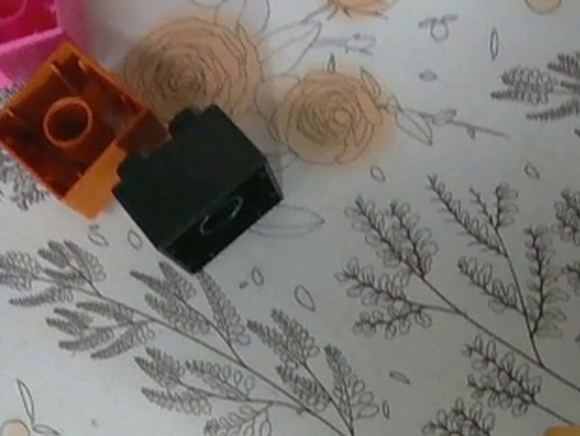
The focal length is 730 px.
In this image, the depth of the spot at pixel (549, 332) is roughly 17 centimeters.
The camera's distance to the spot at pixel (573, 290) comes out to 18 centimeters.
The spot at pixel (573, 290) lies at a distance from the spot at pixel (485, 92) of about 5 centimeters.
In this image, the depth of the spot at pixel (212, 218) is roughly 18 centimeters.
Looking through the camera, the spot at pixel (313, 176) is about 19 centimeters away.
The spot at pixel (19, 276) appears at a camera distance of 19 centimeters.
